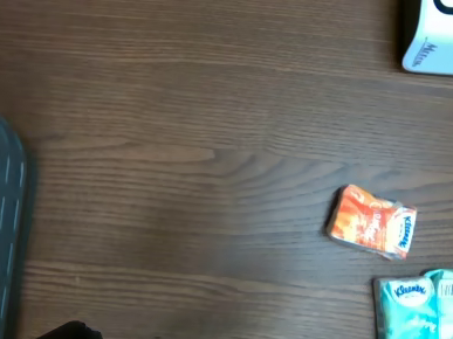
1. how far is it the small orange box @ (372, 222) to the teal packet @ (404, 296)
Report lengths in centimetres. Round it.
Approx. 7 centimetres
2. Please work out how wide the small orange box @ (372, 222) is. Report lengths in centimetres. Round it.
Approx. 5 centimetres
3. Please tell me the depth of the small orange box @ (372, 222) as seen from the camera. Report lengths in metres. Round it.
Approx. 0.35 metres
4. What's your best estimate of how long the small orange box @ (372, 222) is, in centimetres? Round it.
Approx. 7 centimetres
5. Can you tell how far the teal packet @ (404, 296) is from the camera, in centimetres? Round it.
Approx. 35 centimetres
